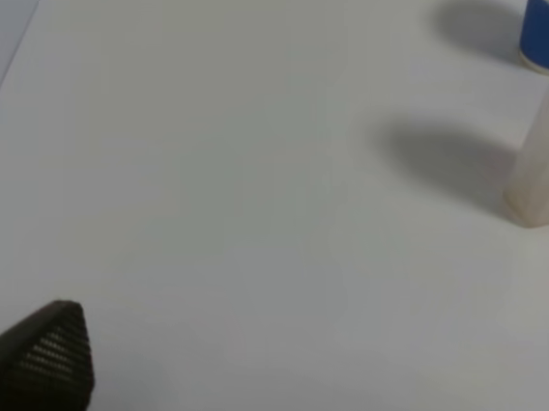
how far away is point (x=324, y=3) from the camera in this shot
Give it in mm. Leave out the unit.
538

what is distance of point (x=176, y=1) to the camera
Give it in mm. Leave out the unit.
554

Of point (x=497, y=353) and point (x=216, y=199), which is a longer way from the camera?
point (x=216, y=199)

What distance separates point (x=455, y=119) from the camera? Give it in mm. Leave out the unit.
448

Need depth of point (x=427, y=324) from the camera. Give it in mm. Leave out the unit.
357

